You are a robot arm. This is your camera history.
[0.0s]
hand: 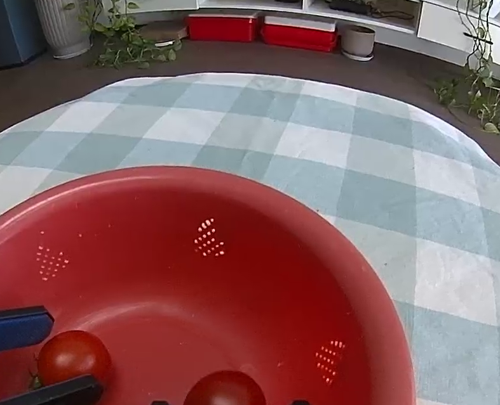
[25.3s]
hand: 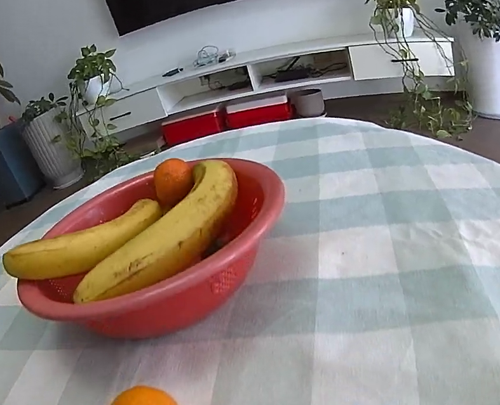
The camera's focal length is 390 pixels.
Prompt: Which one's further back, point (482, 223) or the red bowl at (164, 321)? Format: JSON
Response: {"value": "point (482, 223)"}

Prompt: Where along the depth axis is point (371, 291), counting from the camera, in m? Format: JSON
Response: {"value_m": 0.23}

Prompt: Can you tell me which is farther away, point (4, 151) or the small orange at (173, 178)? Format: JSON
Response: {"value": "point (4, 151)"}

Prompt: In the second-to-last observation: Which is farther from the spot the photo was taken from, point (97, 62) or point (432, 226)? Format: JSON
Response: {"value": "point (97, 62)"}

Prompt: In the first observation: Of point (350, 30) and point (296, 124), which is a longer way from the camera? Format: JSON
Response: {"value": "point (350, 30)"}

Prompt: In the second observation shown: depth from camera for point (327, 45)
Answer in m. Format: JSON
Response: {"value_m": 1.78}

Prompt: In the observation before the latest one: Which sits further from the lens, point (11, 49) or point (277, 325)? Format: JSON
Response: {"value": "point (11, 49)"}

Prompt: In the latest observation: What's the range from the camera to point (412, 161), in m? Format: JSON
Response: {"value_m": 0.37}

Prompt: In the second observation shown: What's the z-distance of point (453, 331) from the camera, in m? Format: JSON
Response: {"value_m": 0.18}

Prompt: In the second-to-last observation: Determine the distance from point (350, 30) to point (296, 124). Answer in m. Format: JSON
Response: {"value_m": 1.65}

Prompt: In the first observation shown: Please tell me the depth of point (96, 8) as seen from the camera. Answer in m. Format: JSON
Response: {"value_m": 1.78}

